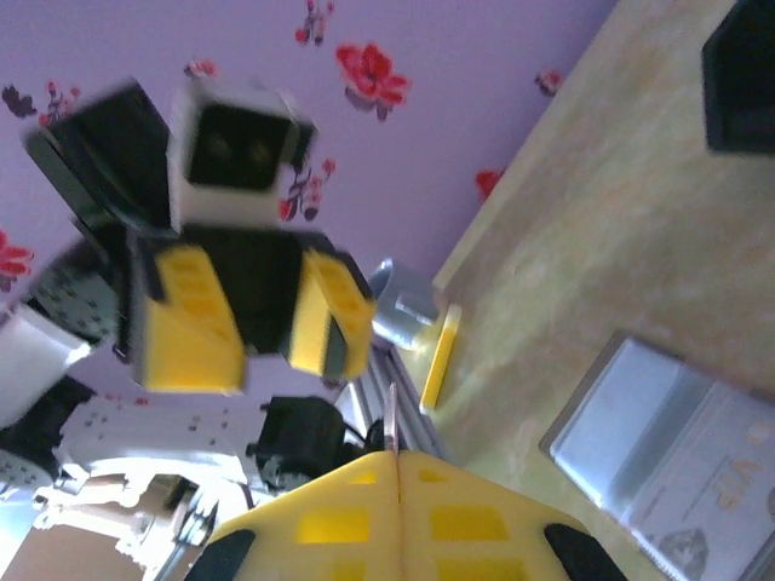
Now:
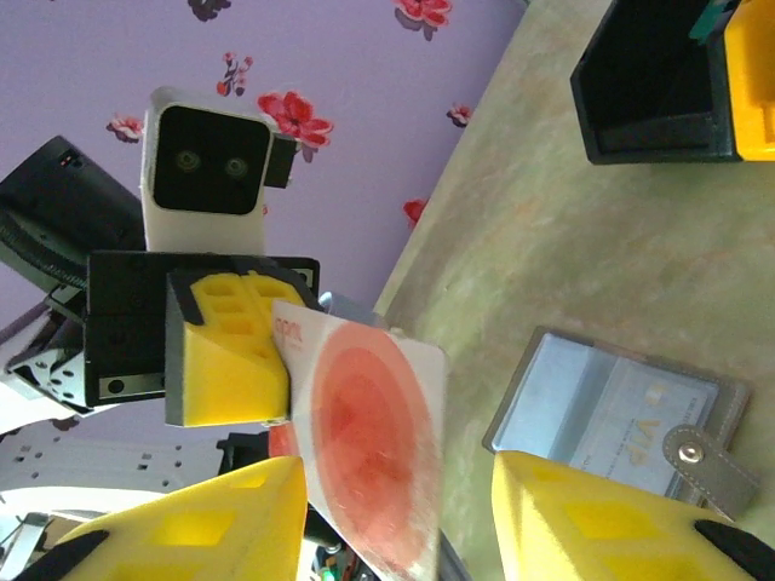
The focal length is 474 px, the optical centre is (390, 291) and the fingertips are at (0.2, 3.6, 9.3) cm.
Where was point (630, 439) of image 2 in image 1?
[720, 479]
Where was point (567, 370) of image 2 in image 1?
[649, 385]
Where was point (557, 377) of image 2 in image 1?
[636, 390]
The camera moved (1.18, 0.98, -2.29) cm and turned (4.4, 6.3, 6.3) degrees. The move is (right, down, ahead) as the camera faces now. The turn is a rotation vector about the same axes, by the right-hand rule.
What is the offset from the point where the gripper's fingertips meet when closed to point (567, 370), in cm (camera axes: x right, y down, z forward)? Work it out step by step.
In image 1: (649, 385)
Lens distortion: small
Without the rotation = (649, 385) rotated by (-4.4, -6.3, -6.3) degrees = (599, 392)
Parallax in x = 599 - 567 = 32 px
Pixels from centre = 599 - 390 = 209 px
Depth = (focal length × move right - pixels from centre × move ahead) / parallax = (474 × 1.18 - 209 × (-2.29)) / 32 = (559.32 - (-478.61)) / 32 = 1037.93 / 32 = 32.4 cm
Right of the camera = (x - centre x) × depth / focal length = (567 - 390) × 32.4 / 474 = 12.1 cm
Down from the camera = (y - centre y) × depth / focal length = (370 - 291) × 32.4 / 474 = 5.4 cm
Offset = (right, down, depth) - fingertips = (12.1, 5.4, 32.4) - (0.2, 3.6, 9.3) = (11.9, 1.8, 23.1) cm
Between the fingers? no
